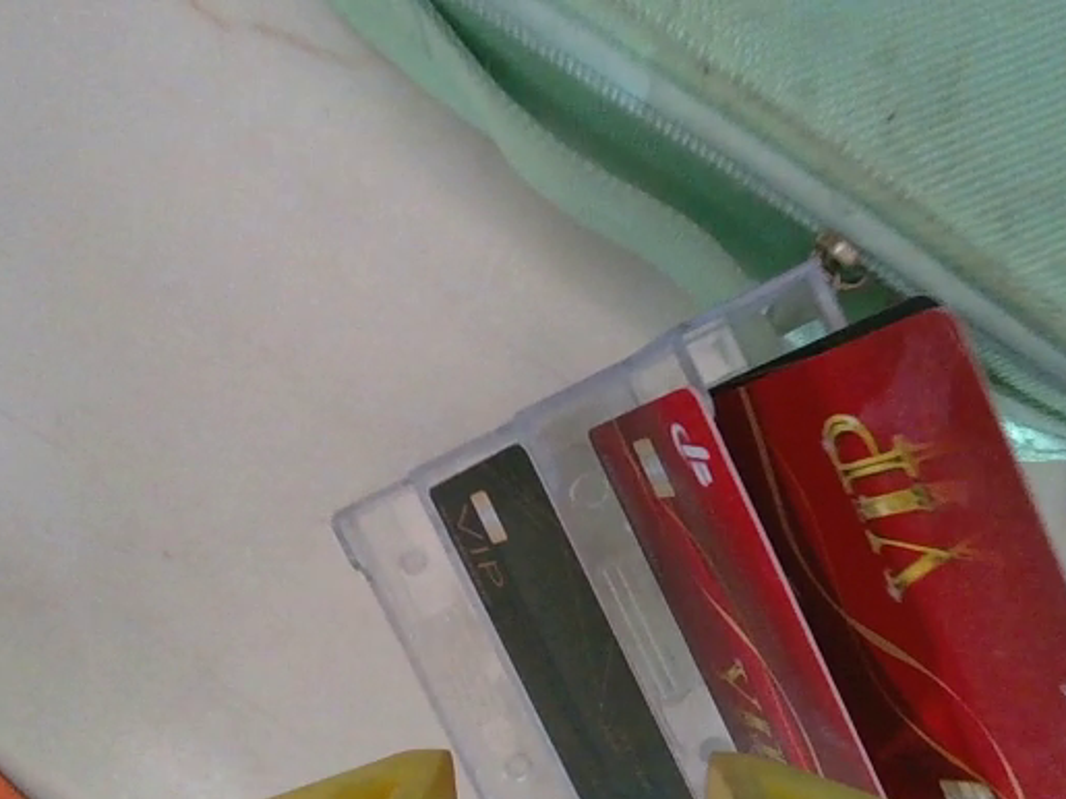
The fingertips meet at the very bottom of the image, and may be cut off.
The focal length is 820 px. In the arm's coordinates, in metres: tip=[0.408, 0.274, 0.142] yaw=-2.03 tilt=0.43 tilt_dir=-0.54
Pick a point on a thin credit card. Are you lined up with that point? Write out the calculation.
Thin credit card: pixel (665, 460)
Spot straight below the gripper: (568, 651)
Offset right in the image ~ 0.015 m
Offset up in the image ~ 0.037 m
Image right, in the arm's axes = (cos(yaw), sin(yaw)) = (cos(-2.03), sin(-2.03)) = (-0.443, -0.896)
Image up, in the arm's axes = (-sin(yaw), cos(yaw)) = (0.896, -0.443)
Move = offset right * image right + offset up * image up = 0.015 * (-0.443, -0.896) + 0.037 * (0.896, -0.443) = (0.027, -0.030) m
Target = tip + move = (0.408, 0.274) + (0.027, -0.030) = (0.435, 0.244) m
Length of the move = sqrt(0.027**2 + (-0.030)**2) = 0.040 m
Lined up (within 0.02 m)? 0.040 >= 0.02, so no
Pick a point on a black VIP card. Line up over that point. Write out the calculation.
Black VIP card: pixel (499, 516)
Spot straight below the gripper: (568, 651)
Offset right in the image ~ -0.014 m
Offset up in the image ~ 0.026 m
Image right, in the arm's axes = (cos(yaw), sin(yaw)) = (cos(-2.03), sin(-2.03)) = (-0.443, -0.896)
Image up, in the arm's axes = (-sin(yaw), cos(yaw)) = (0.896, -0.443)
Move = offset right * image right + offset up * image up = -0.014 * (-0.443, -0.896) + 0.026 * (0.896, -0.443) = (0.029, 0.001) m
Target = tip + move = (0.408, 0.274) + (0.029, 0.001) = (0.437, 0.275) m
Length of the move = sqrt(0.029**2 + 0.001**2) = 0.029 m
Lined up before the move (within 0.02 m)? 0.029 >= 0.02, so no
